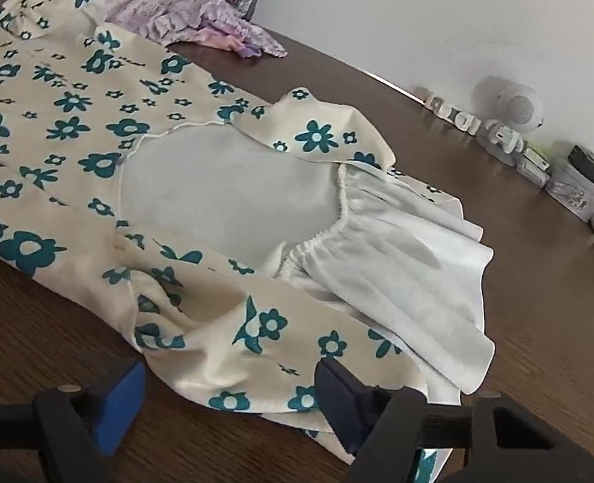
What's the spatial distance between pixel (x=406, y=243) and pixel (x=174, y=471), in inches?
8.7 inches
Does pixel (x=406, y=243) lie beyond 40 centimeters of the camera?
no
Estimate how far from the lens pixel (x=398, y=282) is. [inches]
9.9 inches
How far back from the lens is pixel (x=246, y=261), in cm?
23.9 centimeters
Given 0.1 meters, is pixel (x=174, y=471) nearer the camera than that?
no
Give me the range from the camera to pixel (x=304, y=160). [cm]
36.2 centimeters
